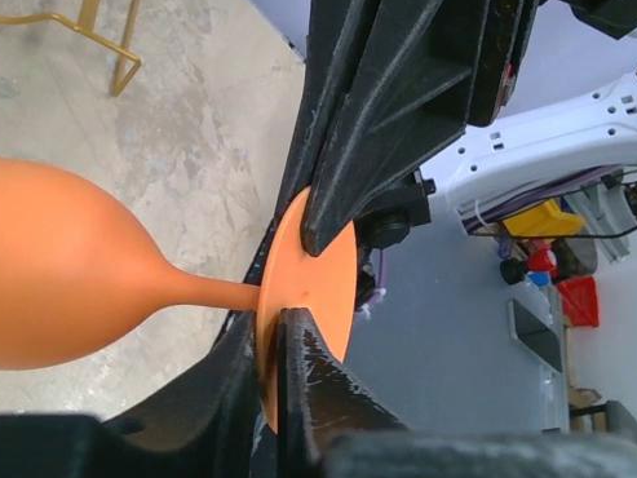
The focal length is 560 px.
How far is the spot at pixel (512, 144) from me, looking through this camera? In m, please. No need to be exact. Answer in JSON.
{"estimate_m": 0.46}
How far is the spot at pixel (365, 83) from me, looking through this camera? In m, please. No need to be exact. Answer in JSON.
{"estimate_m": 0.15}
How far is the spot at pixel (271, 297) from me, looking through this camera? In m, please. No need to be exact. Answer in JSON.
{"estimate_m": 0.14}
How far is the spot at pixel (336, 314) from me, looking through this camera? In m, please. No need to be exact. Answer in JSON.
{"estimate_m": 0.18}
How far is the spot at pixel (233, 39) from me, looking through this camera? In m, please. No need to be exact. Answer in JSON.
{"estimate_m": 0.62}
